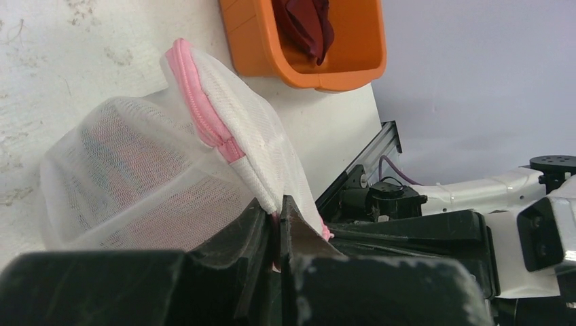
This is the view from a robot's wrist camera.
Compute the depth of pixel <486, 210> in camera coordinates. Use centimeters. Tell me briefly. Looking through the camera, pixel <486, 210> is about 45.3 centimeters away.
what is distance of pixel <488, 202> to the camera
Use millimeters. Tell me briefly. The camera sees pixel <488, 202> at a depth of 452 millimeters.
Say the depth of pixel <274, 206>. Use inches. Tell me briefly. From where the picture was taken, pixel <274, 206> is about 4.8 inches away.
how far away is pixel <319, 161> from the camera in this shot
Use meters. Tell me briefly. Along the camera's viewing axis, pixel <319, 161> is 0.526 meters out.
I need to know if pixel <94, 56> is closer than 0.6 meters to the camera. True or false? True
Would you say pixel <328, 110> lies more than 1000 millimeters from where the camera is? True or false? False
